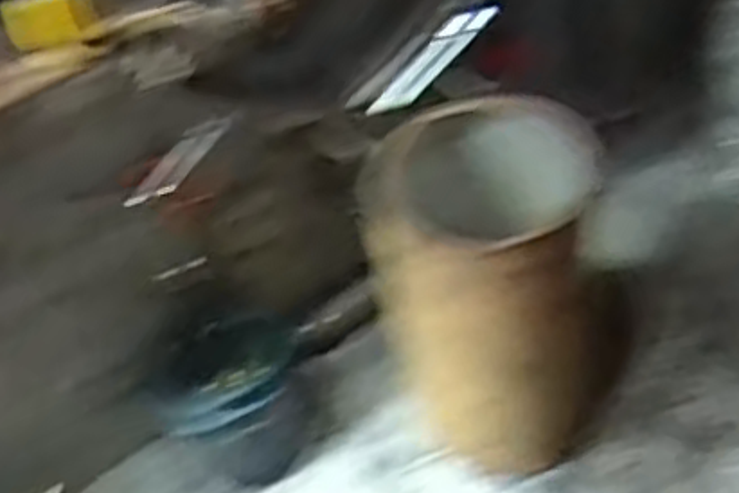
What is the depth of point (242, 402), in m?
0.691
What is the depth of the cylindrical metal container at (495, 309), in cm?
68.4
